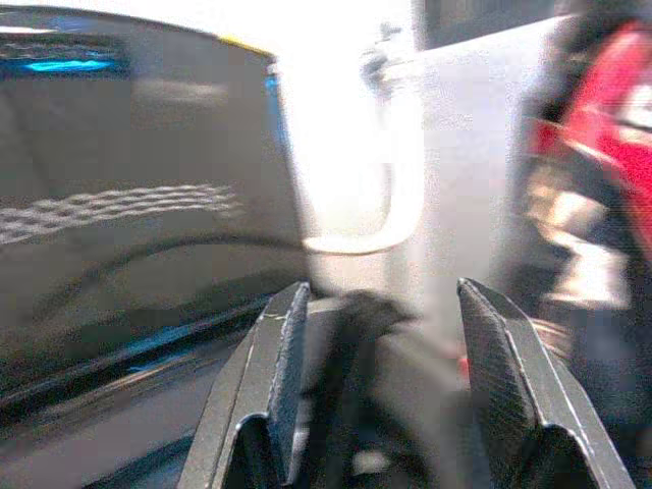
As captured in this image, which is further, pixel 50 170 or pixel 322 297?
pixel 322 297

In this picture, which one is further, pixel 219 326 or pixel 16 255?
pixel 219 326

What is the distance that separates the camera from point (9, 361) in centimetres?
34.7

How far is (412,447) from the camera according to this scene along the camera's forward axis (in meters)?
0.371

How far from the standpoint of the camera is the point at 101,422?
0.368 meters

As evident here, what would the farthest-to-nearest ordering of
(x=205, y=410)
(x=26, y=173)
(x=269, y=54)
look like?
(x=269, y=54), (x=26, y=173), (x=205, y=410)

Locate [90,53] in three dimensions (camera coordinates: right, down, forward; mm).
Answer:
(-202, -160, 347)

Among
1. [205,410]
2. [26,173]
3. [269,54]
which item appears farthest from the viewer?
[269,54]

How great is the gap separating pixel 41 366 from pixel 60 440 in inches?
2.59

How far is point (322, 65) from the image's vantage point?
26.66 inches

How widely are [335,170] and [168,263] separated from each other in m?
0.382

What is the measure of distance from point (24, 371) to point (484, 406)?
40.5 centimetres

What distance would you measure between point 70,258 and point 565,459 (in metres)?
0.395

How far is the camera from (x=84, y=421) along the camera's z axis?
0.361m

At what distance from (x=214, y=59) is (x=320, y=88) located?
1.001ft

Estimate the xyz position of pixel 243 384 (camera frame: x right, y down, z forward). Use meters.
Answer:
(-0.015, 0.026, 0.075)

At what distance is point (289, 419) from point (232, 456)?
0.018 m

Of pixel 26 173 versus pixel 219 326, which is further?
pixel 219 326

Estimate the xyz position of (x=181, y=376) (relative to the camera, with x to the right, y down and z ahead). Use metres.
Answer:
(-0.145, 0.132, 0.407)

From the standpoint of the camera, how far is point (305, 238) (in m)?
0.487

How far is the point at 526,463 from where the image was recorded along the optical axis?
7.1 cm

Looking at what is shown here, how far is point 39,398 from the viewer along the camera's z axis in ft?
1.155

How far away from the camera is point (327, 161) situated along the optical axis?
707mm
